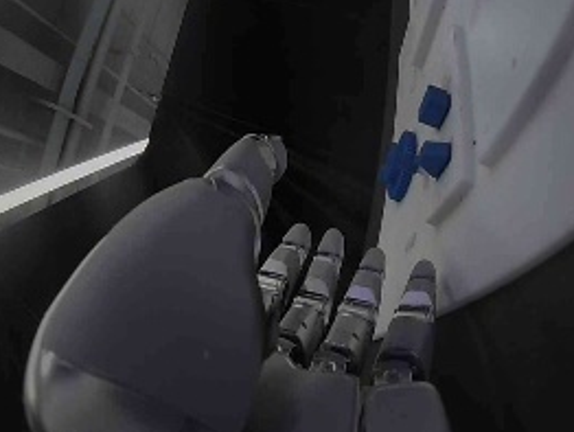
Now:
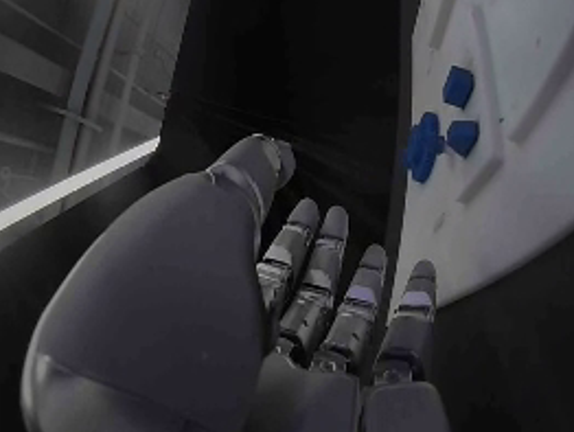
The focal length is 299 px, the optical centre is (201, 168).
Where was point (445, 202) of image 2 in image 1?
[417, 223]
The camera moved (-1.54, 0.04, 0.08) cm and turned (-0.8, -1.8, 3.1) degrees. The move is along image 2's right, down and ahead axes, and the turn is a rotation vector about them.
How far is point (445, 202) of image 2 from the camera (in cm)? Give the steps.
Match in image 1: (417, 223)
Lens distortion: too large to triangulate
Depth ≈ 16.5 cm
